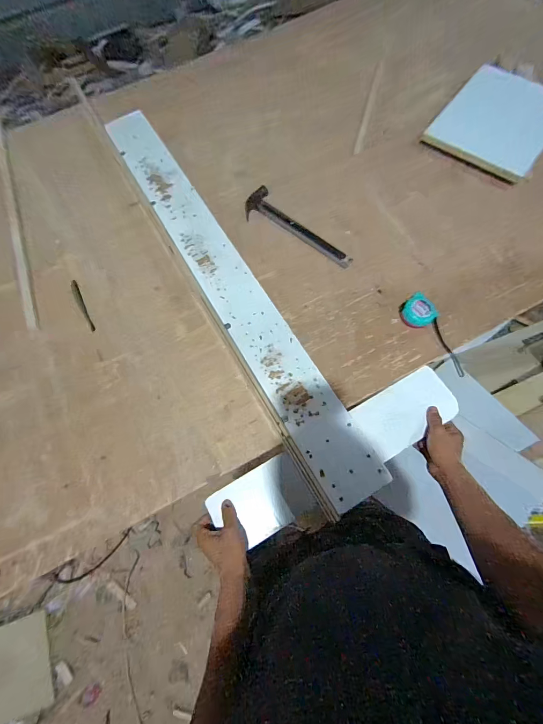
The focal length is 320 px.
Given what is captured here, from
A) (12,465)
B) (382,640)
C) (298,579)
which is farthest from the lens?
(12,465)

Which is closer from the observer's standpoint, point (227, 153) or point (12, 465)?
point (12, 465)

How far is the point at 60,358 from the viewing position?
698 mm

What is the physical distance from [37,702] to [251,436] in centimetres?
141.7

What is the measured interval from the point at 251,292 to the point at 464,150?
704 millimetres

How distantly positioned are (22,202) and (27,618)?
4.775 ft

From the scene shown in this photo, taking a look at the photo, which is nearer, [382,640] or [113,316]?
[382,640]

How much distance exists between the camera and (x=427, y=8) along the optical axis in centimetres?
104.4

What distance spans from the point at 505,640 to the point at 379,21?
4.931 feet

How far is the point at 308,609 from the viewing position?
1.546 ft

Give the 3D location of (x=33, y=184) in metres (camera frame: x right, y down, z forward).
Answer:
(-0.664, -0.493, 0.870)

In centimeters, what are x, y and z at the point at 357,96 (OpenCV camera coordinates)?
(25.3, -78.3, 94.2)

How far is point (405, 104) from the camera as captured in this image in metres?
0.93

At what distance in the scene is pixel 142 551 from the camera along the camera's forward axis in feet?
4.09

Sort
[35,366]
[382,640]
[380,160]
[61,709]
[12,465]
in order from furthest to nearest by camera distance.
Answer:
[61,709] → [380,160] → [35,366] → [12,465] → [382,640]

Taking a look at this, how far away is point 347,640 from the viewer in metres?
0.44

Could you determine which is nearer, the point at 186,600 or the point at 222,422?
the point at 222,422

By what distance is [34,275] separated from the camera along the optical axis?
76.2 centimetres

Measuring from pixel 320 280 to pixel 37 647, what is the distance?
5.398ft

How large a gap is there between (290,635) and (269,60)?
5.116 feet

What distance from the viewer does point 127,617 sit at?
1.20 metres

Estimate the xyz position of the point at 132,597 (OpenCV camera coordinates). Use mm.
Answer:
(-540, 909, 1209)

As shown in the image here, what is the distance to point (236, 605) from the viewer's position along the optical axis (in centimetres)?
46.9
